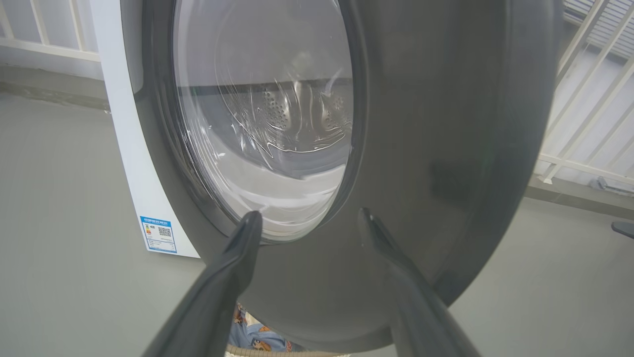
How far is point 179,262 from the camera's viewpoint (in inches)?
23.10

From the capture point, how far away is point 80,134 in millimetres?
941

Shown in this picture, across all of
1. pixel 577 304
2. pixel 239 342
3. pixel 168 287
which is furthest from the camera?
pixel 577 304

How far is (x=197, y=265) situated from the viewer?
588 mm

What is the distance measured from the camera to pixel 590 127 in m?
1.14

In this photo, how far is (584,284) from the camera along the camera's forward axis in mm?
814

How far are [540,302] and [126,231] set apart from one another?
3.866 feet

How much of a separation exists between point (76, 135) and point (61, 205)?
443 mm

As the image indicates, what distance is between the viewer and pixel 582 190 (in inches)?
51.38

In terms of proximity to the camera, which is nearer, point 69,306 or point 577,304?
point 69,306

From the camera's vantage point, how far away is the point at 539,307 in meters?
0.69

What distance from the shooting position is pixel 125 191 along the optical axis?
0.73m

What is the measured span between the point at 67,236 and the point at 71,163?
35.2 cm

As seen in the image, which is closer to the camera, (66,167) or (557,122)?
(66,167)

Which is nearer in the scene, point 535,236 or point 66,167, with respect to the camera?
point 66,167

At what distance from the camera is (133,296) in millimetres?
500

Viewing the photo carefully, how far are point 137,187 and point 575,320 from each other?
3.892ft

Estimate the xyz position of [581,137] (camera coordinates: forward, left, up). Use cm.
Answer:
(117.2, -130.7, 18.3)

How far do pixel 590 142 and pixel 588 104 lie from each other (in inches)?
8.10

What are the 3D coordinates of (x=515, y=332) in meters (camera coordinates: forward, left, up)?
(0.613, -0.509, -0.405)

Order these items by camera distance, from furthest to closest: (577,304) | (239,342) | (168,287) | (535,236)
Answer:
(535,236) > (577,304) > (168,287) > (239,342)

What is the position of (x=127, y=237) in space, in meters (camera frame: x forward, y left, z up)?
(0.611, 0.477, -0.158)

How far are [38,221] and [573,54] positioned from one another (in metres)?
1.98
